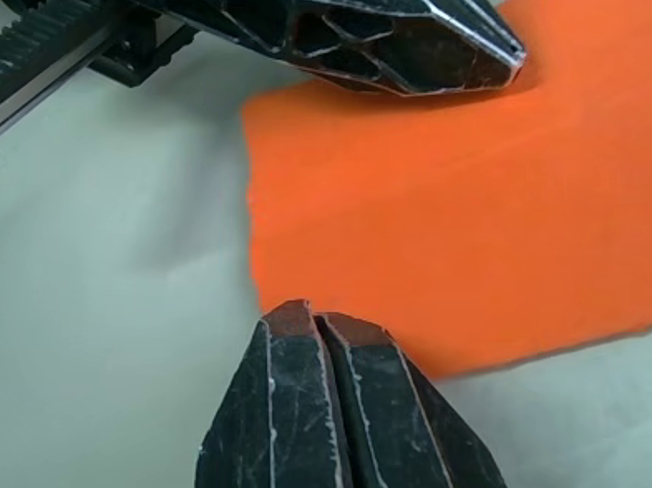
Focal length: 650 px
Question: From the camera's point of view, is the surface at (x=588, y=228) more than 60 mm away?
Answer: yes

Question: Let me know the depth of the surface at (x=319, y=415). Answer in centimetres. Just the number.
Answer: 6.6

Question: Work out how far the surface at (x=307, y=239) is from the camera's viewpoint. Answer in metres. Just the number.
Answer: 0.121

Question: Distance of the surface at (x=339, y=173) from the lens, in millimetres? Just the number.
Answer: 125

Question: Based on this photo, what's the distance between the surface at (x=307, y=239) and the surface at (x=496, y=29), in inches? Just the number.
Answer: 1.9

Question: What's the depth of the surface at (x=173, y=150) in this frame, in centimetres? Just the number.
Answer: 15.4

